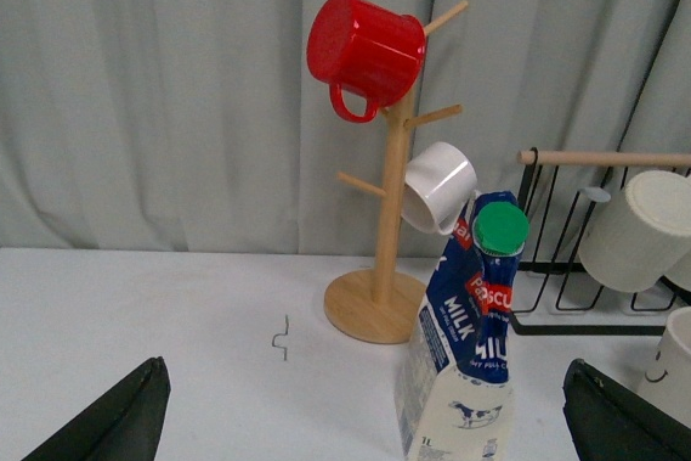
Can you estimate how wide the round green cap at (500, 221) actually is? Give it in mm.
30 mm

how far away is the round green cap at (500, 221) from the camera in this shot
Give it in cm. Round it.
28 cm

